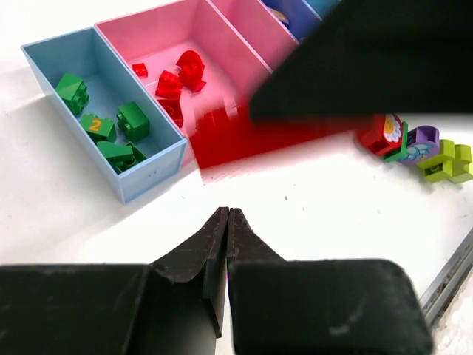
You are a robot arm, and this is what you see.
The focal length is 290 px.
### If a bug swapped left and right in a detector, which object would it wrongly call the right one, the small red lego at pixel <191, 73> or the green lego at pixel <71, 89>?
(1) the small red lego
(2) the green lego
2

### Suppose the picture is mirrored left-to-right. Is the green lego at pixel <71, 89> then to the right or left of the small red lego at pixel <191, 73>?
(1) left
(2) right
2

